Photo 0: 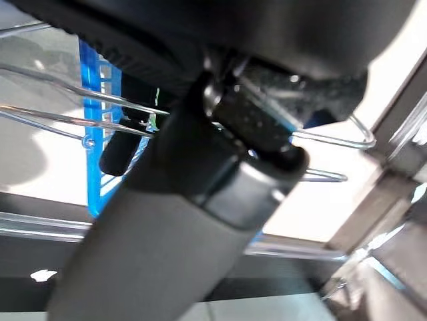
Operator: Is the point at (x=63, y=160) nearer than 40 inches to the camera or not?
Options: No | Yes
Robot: Yes
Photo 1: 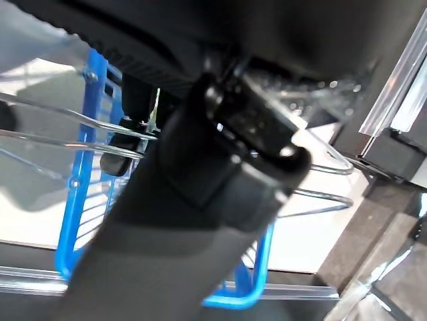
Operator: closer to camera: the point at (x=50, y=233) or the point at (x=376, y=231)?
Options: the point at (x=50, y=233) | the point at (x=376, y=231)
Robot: the point at (x=50, y=233)
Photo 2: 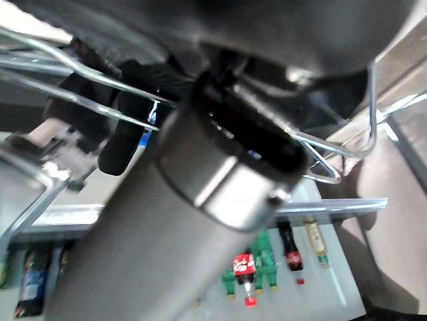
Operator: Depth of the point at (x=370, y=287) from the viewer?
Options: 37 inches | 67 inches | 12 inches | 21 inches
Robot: 37 inches
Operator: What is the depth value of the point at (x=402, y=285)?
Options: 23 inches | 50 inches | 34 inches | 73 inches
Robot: 34 inches
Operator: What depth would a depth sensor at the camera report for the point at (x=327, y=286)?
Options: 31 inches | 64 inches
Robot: 31 inches
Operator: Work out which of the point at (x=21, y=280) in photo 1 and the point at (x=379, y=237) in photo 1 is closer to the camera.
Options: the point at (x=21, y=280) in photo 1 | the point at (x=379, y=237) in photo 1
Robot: the point at (x=21, y=280) in photo 1
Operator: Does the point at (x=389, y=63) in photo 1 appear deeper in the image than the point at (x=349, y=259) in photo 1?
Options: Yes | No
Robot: No
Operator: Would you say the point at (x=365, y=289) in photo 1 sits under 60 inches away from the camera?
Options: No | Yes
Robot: Yes
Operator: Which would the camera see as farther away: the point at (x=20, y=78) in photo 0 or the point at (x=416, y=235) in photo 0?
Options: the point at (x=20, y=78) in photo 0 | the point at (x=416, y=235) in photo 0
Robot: the point at (x=416, y=235) in photo 0
